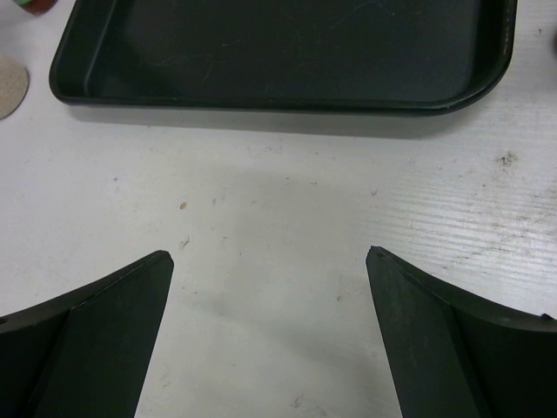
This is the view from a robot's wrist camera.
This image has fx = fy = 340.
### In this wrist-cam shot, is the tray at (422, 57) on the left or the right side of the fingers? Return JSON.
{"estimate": "right"}

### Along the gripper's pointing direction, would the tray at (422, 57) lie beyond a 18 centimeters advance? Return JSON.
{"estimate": false}

